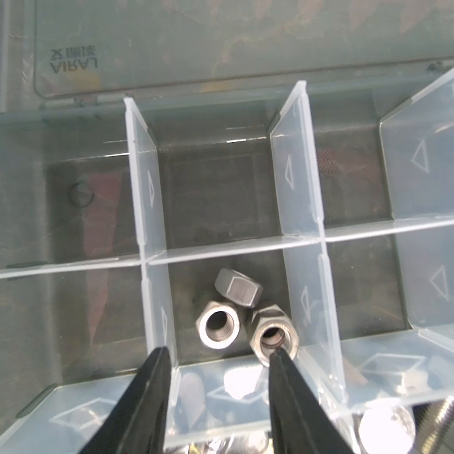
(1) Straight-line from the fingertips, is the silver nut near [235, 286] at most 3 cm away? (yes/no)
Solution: no
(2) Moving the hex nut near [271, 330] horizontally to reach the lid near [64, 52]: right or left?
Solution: left
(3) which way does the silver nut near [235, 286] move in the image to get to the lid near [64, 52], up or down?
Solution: up
